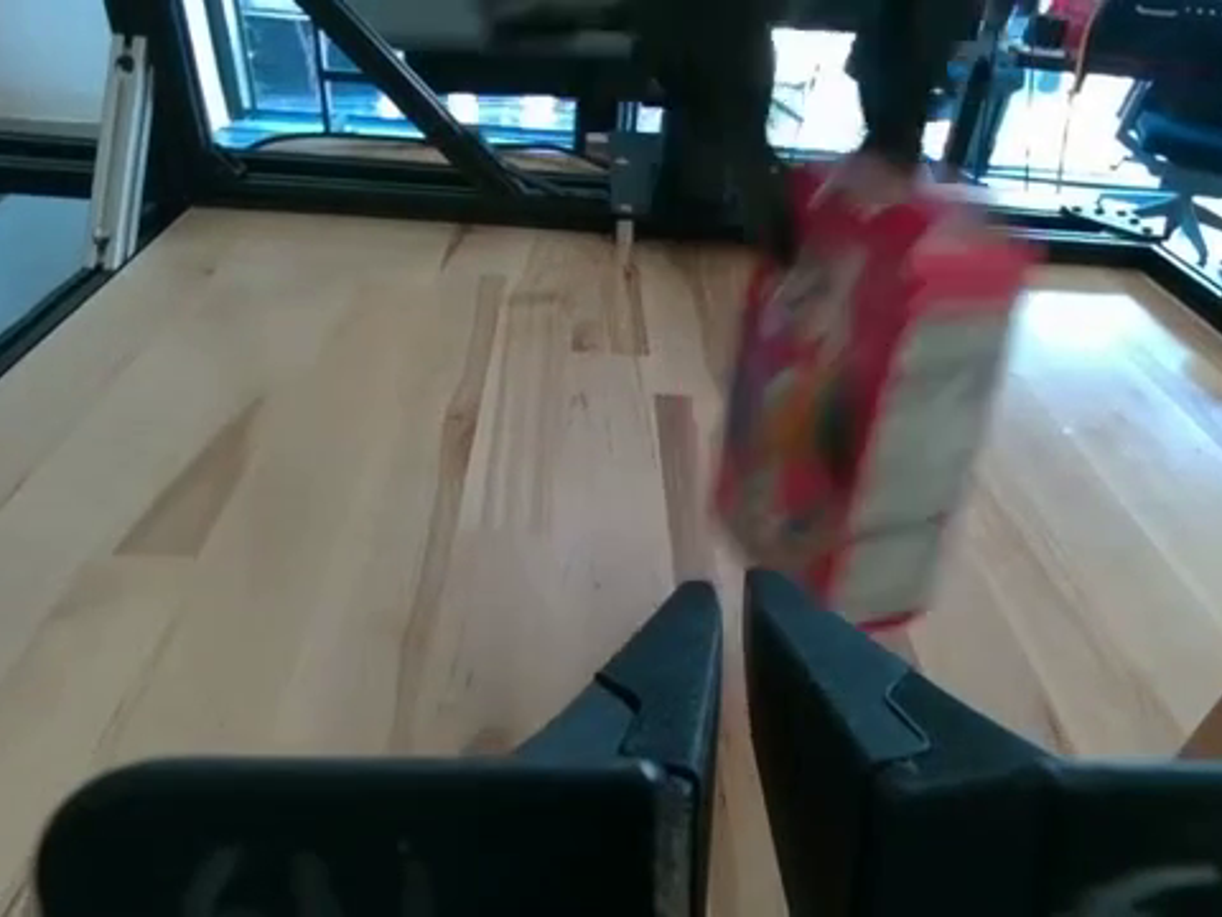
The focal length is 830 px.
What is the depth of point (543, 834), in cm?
3.6
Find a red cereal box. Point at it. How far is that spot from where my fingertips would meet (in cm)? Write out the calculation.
Where the fingertips would meet: pixel (737, 601), depth ≈ 10.9 cm
Red cereal box: pixel (877, 327), depth ≈ 19.9 cm
Ahead = object depth - fingertip depth = 19.9 - 10.9 = 9.0 cm
Right of the fingertips ≈ 4.2 cm
Down from the fingertips ≈ -5.1 cm
Straight-line distance = √(ahead² + right² + down²) = √(9.0² + 4.2² + (-5.1)²) = 11.2 cm
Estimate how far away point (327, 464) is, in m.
0.363
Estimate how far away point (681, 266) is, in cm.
57.3
